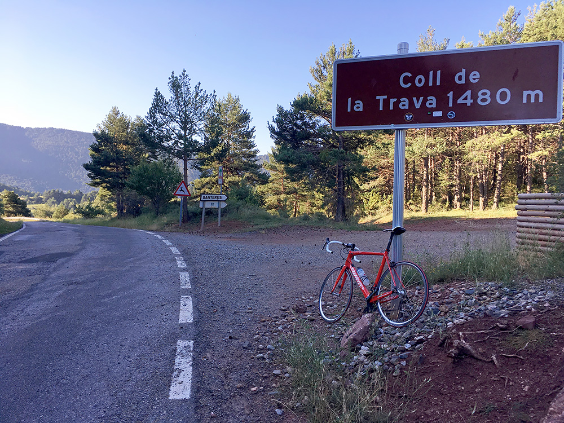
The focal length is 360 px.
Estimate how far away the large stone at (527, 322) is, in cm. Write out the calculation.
Endpoints: (516, 322), (535, 322)
Physical size ≈ 14.3 cm
Size in the image = 535 - 516 = 19 px
Distance = focal length × physical size / size in the image = 360 × 14.3 / 19 = 270.9 cm
